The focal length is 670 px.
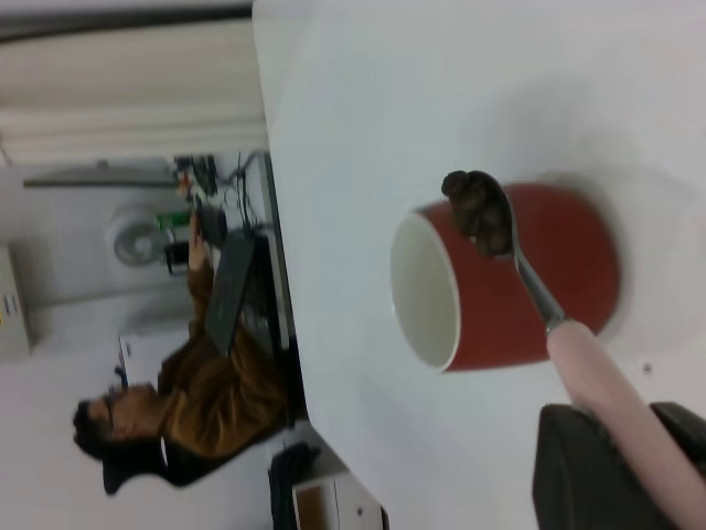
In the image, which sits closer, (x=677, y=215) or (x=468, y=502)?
(x=677, y=215)

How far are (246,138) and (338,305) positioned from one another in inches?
11.85

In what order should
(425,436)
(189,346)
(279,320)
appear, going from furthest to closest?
(189,346)
(279,320)
(425,436)

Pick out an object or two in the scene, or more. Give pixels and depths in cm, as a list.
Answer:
- person (186, 409): 191.1 cm

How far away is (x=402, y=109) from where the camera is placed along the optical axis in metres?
0.505

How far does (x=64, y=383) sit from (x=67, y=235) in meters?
0.607

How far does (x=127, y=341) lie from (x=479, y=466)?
2461 millimetres

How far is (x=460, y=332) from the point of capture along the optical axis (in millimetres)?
285

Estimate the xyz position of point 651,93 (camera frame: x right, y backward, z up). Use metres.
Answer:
(0.127, -0.282, 0.074)

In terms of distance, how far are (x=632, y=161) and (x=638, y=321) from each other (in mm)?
74

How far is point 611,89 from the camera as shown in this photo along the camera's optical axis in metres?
0.303

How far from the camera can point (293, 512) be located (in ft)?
9.926

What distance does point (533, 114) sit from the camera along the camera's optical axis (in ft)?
1.176

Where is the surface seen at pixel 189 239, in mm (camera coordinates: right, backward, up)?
(-563, -2392, 115)

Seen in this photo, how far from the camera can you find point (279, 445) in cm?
321.0

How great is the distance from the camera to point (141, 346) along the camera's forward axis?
2.762 meters

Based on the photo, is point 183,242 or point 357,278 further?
point 183,242

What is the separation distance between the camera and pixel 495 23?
37.5 centimetres
